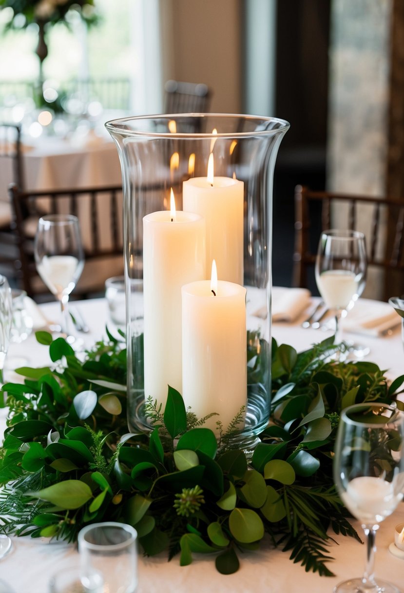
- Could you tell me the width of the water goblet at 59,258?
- 0.07 m
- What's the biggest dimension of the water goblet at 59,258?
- 0.19 m
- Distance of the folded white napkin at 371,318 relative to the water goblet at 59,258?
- 0.46 m
